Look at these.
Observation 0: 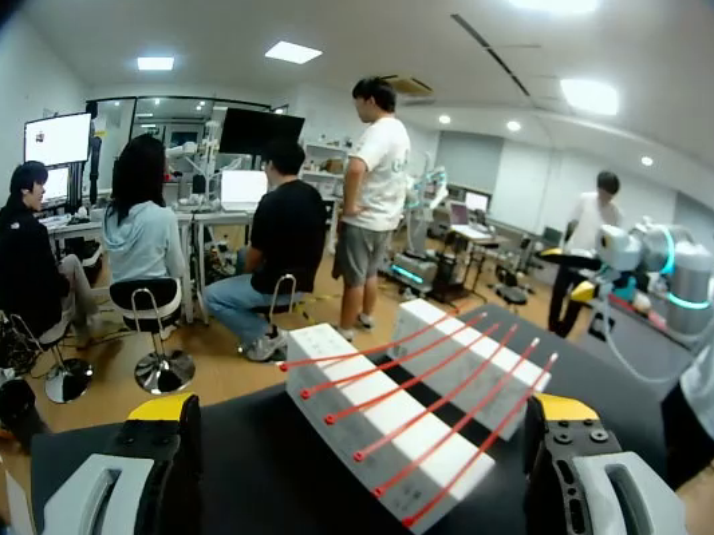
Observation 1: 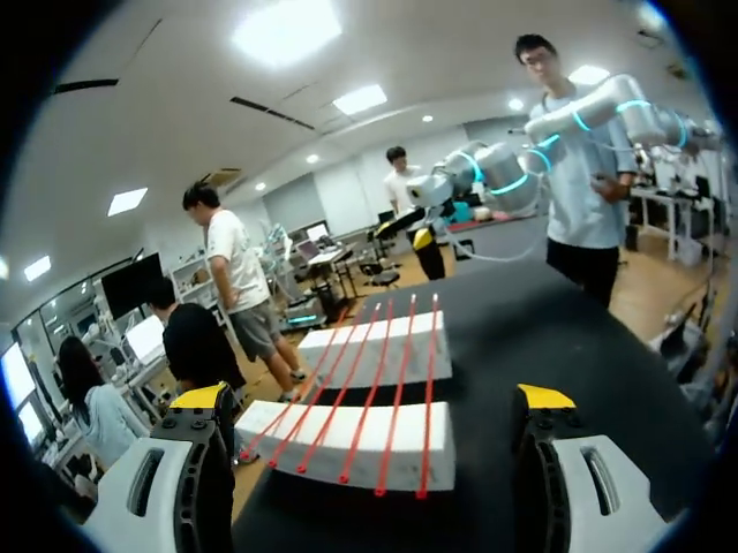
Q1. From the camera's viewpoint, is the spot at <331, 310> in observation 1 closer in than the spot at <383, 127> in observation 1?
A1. yep

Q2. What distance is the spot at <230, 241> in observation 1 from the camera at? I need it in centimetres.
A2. roughly 117.9 centimeters

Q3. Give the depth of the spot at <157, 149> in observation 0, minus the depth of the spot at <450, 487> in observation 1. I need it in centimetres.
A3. 64.7 centimeters

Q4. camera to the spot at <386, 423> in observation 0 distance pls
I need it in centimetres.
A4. roughly 23.6 centimeters

